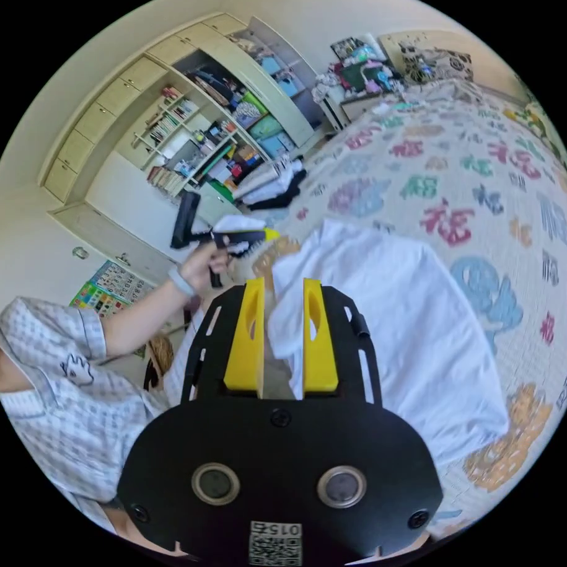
nearest pick (the spot at pixel (412, 293), the spot at pixel (247, 126)) ... spot at pixel (412, 293)
nearest to cam (the spot at pixel (196, 163)|the spot at pixel (297, 181)) ... spot at pixel (297, 181)
further back: the spot at pixel (252, 138) or the spot at pixel (391, 247) ... spot at pixel (252, 138)
the spot at pixel (391, 247) ↔ the spot at pixel (252, 138) distance (m) ... 2.19
the spot at pixel (170, 187) camera distance (m) ... 1.58
